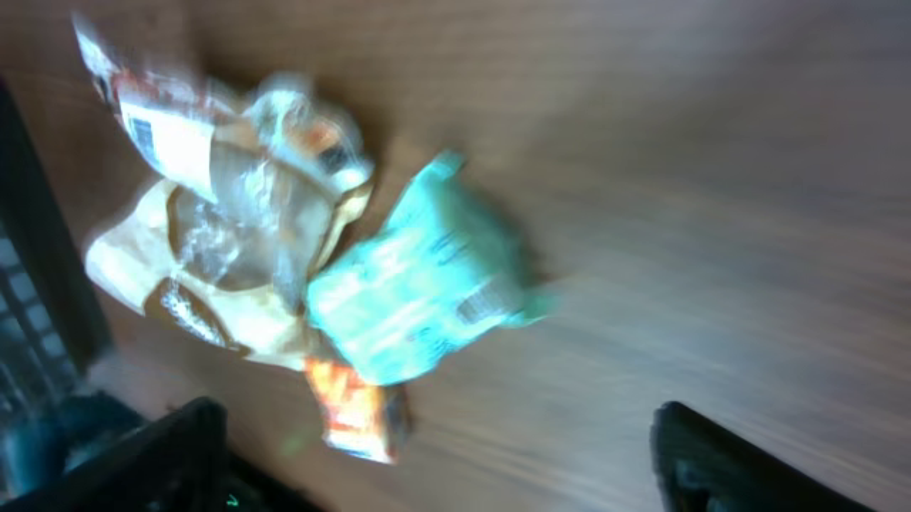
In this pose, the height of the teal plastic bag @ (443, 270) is 3.4 centimetres.
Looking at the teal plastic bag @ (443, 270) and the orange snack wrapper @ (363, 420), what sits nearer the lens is the teal plastic bag.
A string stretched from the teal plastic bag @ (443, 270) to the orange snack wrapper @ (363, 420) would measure 12.9 centimetres.
